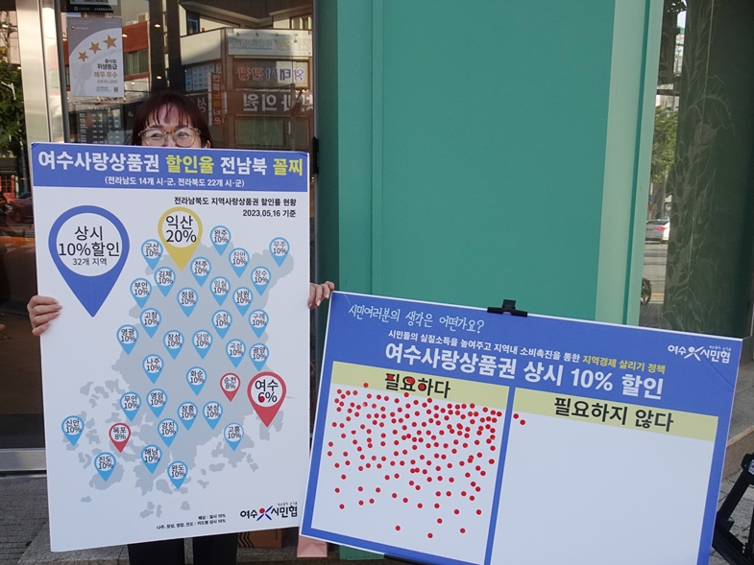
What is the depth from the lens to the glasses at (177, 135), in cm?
160.1
